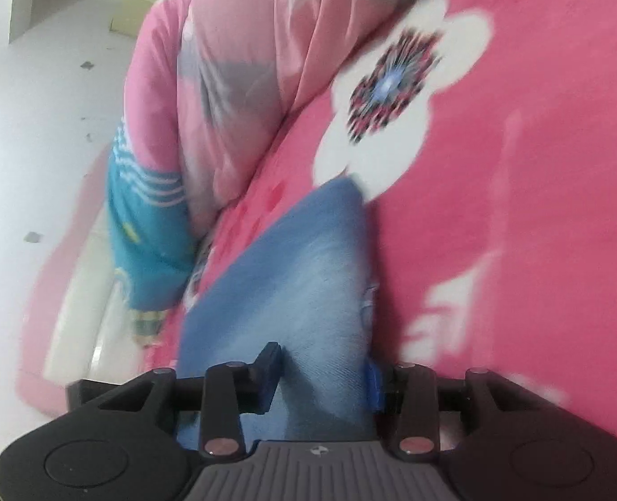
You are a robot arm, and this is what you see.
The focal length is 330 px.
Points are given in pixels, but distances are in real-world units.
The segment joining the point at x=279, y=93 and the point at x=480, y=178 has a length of 38.1 centimeters.
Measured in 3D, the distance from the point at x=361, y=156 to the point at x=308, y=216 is 10.5 centimeters.
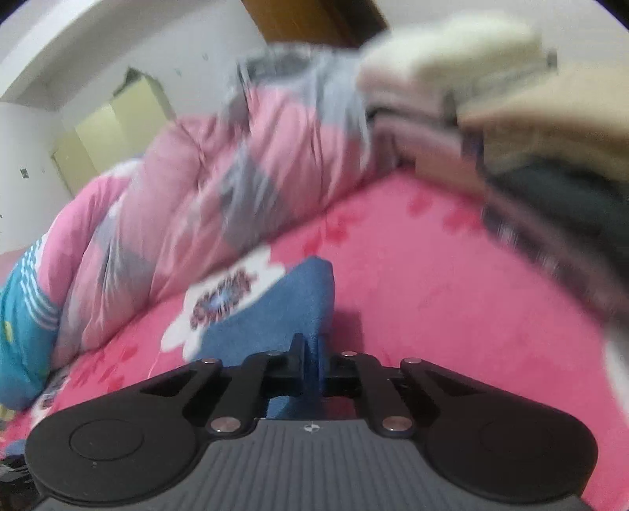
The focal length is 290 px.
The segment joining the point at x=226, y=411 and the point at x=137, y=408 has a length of 2.3 centimeters.
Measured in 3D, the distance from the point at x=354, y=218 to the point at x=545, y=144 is 33.2 centimeters.
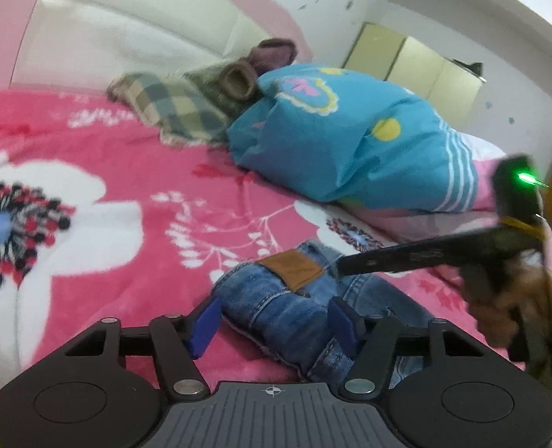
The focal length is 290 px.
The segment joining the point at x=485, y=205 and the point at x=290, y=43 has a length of 77.1 centimeters.
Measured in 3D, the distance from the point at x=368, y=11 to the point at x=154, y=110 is 226.6 centimeters.
